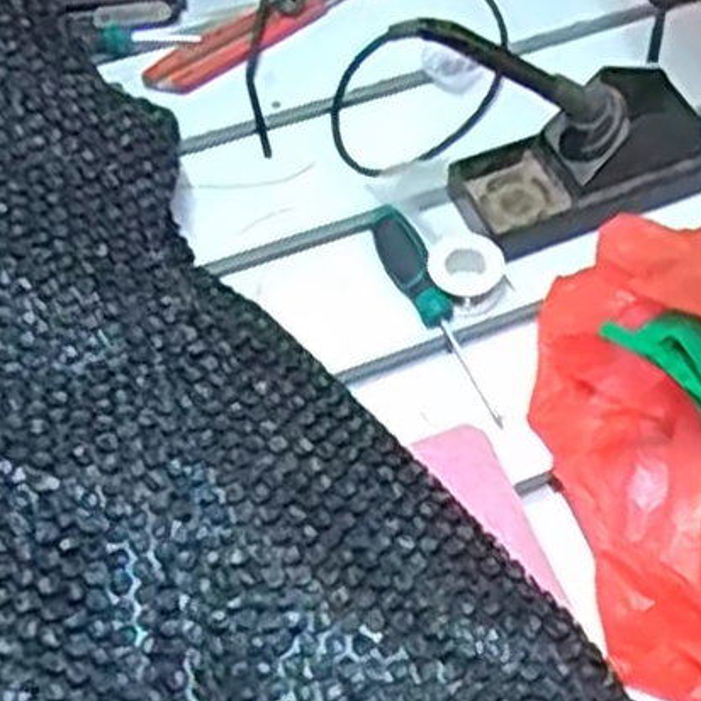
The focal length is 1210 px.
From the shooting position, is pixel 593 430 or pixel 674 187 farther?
pixel 674 187

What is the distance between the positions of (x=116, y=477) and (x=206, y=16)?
40.1 centimetres

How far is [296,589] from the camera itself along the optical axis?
1.795 ft

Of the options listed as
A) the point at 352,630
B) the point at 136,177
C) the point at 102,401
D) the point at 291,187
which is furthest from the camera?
the point at 291,187

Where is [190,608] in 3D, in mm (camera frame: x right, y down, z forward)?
(-68, 111, 545)

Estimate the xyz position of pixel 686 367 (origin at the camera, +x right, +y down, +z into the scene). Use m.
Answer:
(0.160, 0.008, 0.567)

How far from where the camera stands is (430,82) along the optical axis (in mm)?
808

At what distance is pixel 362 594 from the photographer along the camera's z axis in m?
0.548

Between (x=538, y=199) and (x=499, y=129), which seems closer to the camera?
(x=538, y=199)

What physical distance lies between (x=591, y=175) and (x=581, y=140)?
2.3 cm

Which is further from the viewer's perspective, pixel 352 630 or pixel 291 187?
pixel 291 187

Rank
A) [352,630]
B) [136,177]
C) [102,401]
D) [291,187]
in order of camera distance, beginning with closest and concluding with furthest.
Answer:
1. [352,630]
2. [102,401]
3. [136,177]
4. [291,187]

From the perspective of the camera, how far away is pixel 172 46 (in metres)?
0.834

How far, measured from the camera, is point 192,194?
771mm

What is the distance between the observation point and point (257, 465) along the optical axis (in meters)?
0.583

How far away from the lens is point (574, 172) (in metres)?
0.713

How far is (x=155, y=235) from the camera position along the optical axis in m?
0.686

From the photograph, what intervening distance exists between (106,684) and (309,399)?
16.6cm

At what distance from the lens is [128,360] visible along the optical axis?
0.616 metres

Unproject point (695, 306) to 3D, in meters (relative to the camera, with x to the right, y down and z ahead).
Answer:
(0.158, -0.020, 0.544)

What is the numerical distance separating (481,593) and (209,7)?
0.489m

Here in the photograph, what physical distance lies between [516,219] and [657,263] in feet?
0.611

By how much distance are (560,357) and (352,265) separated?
6.16 inches
